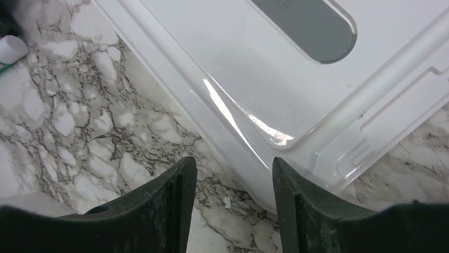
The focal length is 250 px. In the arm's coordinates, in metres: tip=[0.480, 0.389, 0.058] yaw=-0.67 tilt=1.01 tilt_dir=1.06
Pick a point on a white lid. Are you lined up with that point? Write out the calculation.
White lid: pixel (14, 48)
Spot straight below the gripper: (243, 161)
Gap right in the image ≈ -0.222 m
Gap up in the image ≈ 0.108 m
Image right, in the arm's axes = (cos(yaw), sin(yaw)) = (cos(-0.67), sin(-0.67)) = (0.784, -0.621)
Image up, in the arm's axes = (-sin(yaw), cos(yaw)) = (0.621, 0.784)
Move = gap right * image right + gap up * image up = -0.222 * (0.784, -0.621) + 0.108 * (0.621, 0.784) = (-0.107, 0.223) m
New position = tip + move = (0.480, 0.389) + (-0.107, 0.223) = (0.373, 0.612) m
Distance to move = sqrt((-0.107)^2 + 0.223^2) = 0.247 m
Lined up (within 0.02 m)? 0.247 >= 0.02, so no
